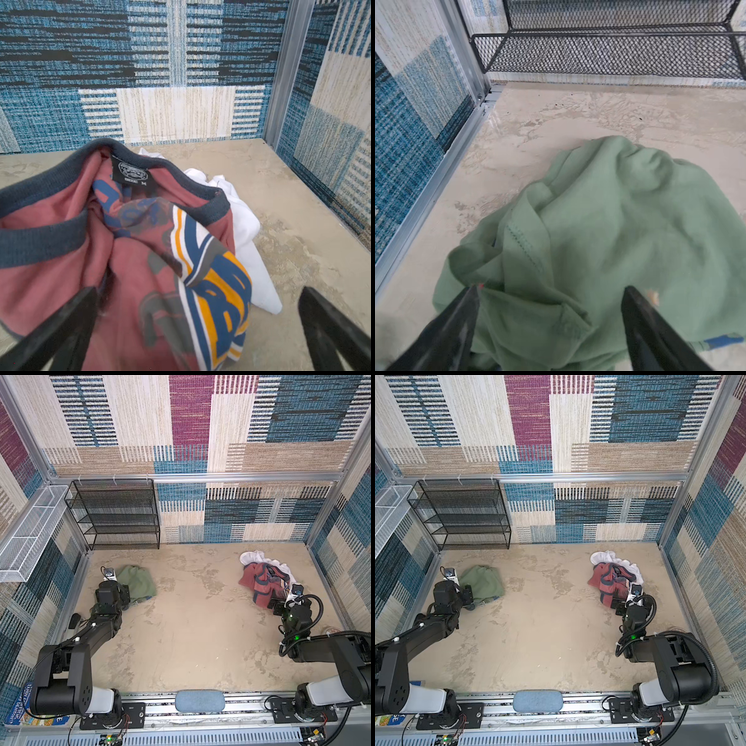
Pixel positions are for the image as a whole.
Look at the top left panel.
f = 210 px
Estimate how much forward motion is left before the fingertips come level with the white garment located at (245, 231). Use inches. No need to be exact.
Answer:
4 inches
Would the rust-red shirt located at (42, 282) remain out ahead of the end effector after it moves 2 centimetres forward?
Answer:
No
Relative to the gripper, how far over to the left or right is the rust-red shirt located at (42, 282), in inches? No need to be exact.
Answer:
Left 3 inches
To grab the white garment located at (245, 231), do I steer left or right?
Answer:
Right
